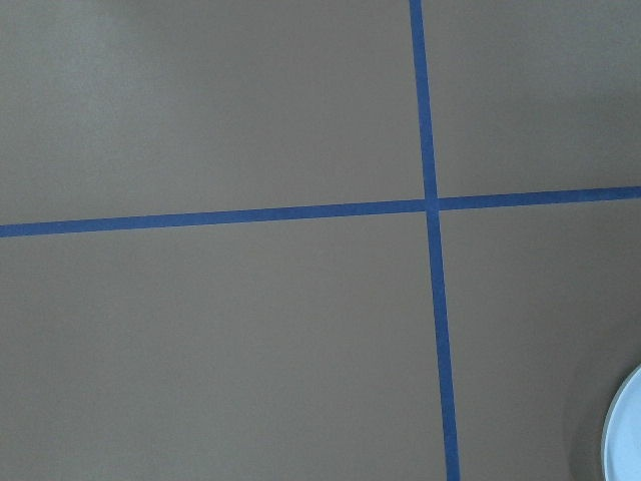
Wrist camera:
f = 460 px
If I'm looking through this camera, how far away is the spot at pixel (251, 266) (centimetres)? Roughly is fine. Number only.
=> 37
need distance the spot at pixel (338, 108) to the spot at pixel (434, 308)
I need it in centimetres. Roughly is fine. Number only.
=> 18
How far is the spot at pixel (442, 238) away from the spot at pixel (97, 170) (centimetres)? Roughly is fine. Number only.
=> 29
